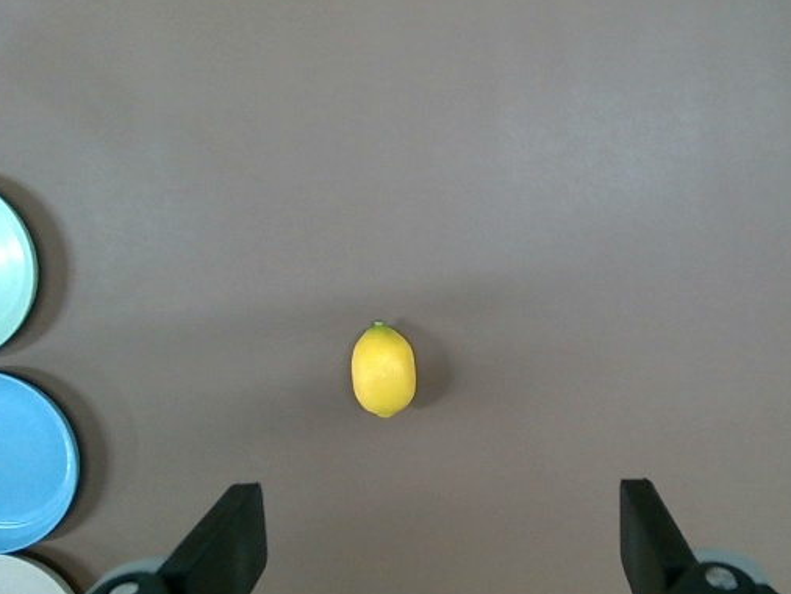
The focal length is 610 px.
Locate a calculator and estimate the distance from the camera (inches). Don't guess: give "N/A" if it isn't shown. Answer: N/A
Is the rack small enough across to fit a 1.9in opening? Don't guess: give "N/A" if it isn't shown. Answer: N/A
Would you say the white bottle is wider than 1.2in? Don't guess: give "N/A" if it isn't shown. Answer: N/A
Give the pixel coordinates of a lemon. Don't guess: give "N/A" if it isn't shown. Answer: x=382, y=371
